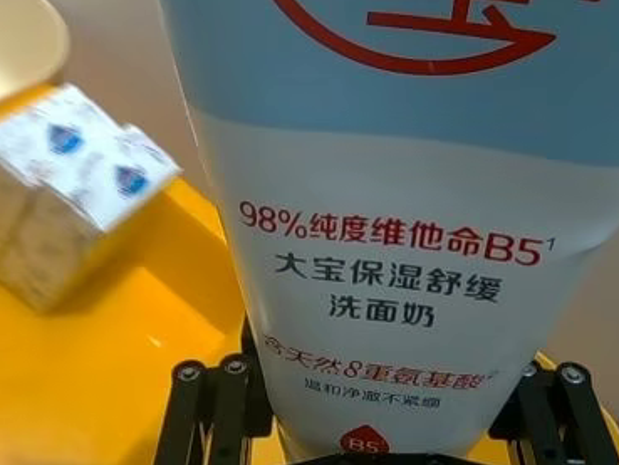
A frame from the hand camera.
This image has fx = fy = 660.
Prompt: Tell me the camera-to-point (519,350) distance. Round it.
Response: About 4 inches

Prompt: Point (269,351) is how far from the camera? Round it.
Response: About 5 inches

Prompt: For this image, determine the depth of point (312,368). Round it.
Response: About 4 inches

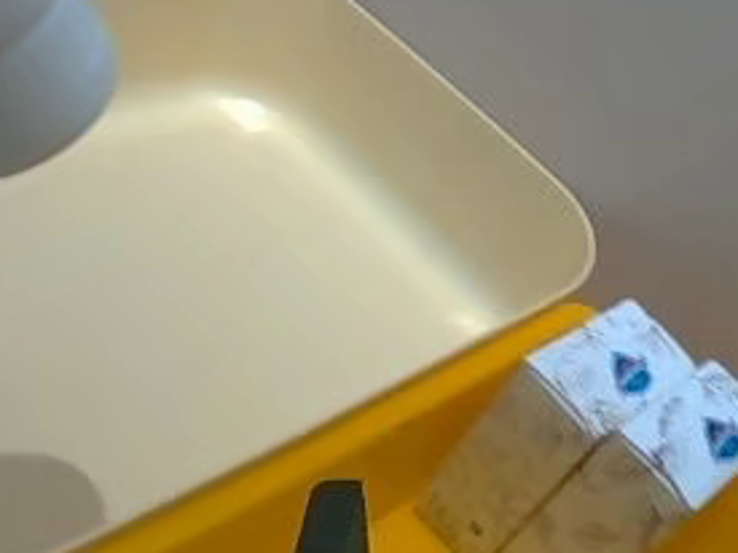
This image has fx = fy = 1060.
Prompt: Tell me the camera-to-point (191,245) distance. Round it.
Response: About 19 inches

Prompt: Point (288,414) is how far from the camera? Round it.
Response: About 17 inches

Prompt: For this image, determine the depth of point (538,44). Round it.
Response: About 17 inches

